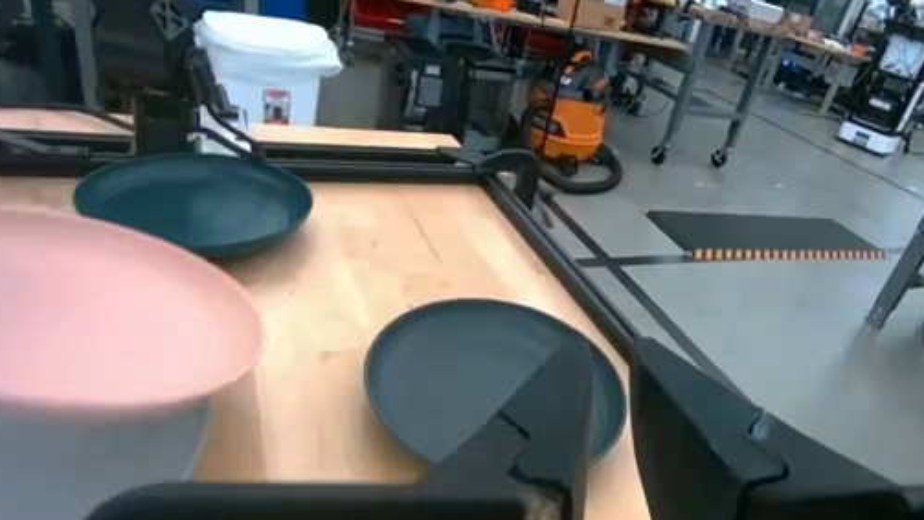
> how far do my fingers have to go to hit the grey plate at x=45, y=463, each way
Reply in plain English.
Head 0.278 m to the left, 0.157 m down and 0.158 m forward.
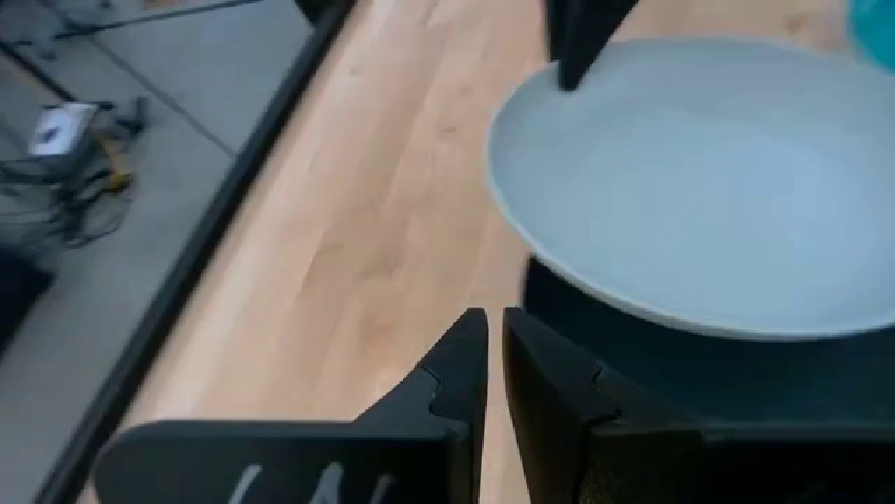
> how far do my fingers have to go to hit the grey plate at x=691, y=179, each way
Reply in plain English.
Head 0.107 m to the right, 0.015 m up and 0.124 m forward.
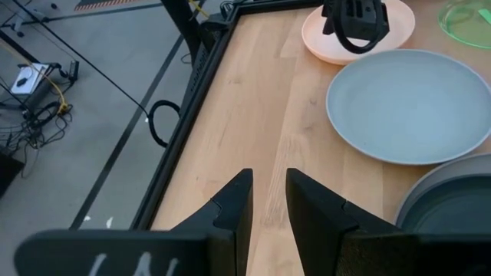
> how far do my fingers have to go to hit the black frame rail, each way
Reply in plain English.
Head 0.153 m to the left, 0.158 m down and 0.206 m forward.
